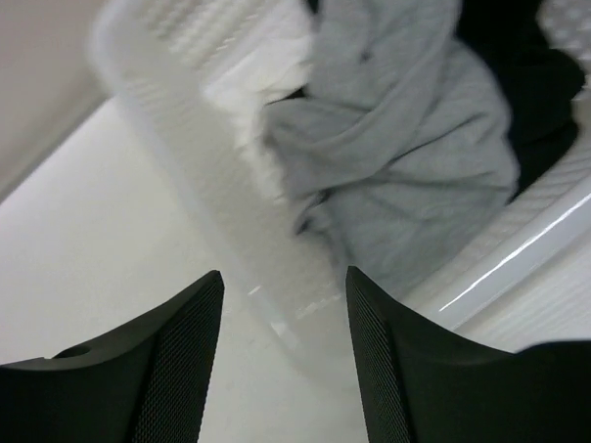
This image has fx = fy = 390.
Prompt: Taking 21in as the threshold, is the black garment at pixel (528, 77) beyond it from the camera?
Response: No.

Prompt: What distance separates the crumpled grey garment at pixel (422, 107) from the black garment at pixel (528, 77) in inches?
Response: 2.6

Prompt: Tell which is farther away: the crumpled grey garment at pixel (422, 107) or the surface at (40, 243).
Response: surface at (40, 243)

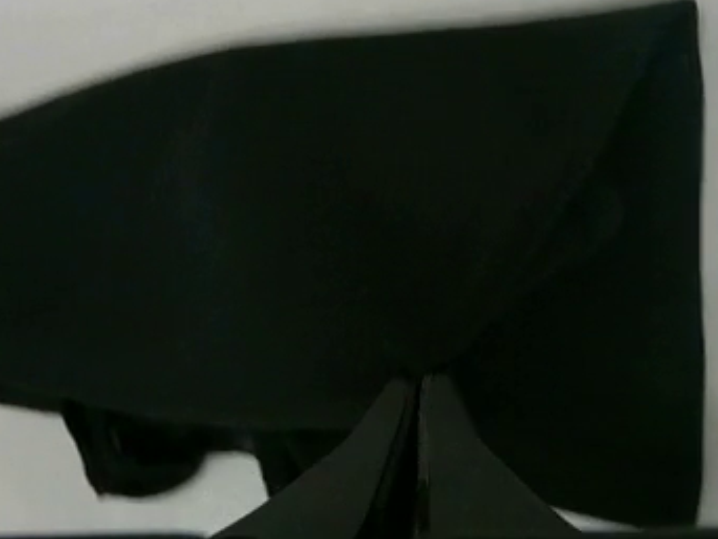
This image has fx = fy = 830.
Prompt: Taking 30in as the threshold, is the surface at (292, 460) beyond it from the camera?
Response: No.

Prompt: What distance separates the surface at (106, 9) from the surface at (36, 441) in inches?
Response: 9.1

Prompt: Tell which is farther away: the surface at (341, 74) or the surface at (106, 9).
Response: surface at (106, 9)

